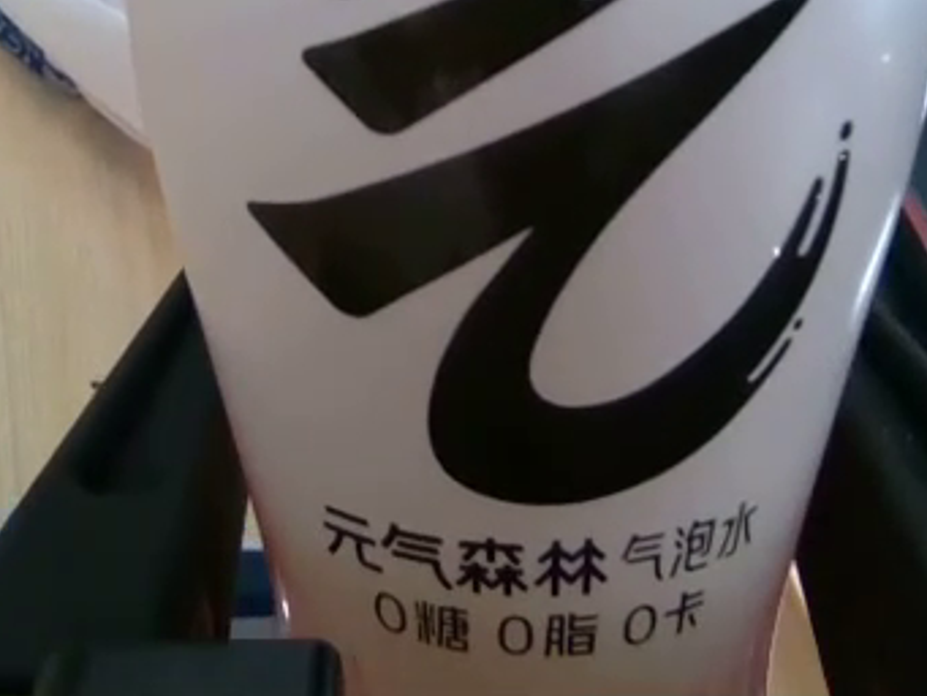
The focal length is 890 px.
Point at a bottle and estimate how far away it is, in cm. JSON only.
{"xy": [536, 1], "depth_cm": 5.6}
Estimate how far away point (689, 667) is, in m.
0.086
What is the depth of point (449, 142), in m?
0.061
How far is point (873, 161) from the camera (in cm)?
6.5
